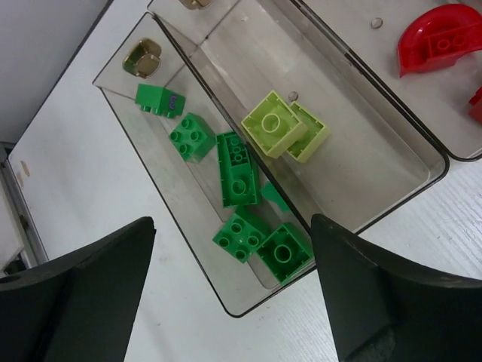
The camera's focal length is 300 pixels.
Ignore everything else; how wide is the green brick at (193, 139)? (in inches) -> 1.3 inches
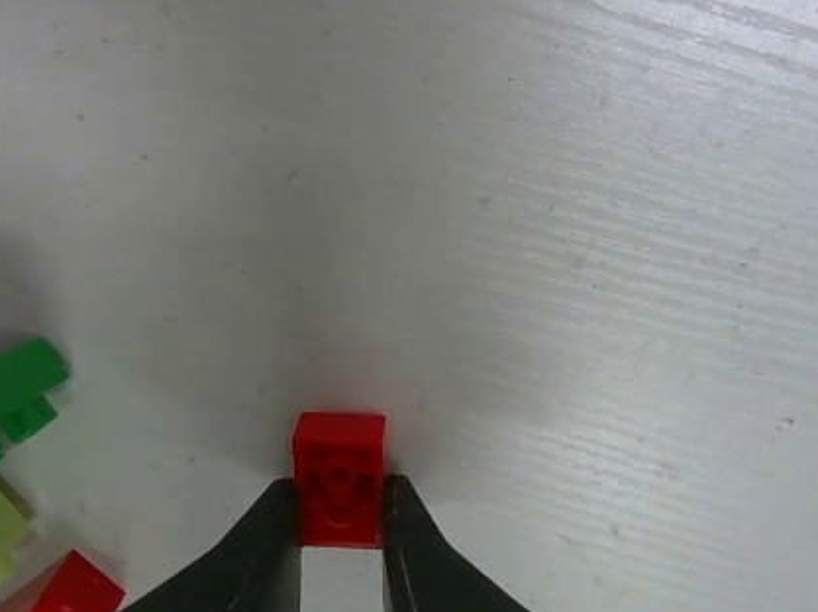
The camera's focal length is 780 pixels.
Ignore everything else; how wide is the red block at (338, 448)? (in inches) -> 0.6 inches
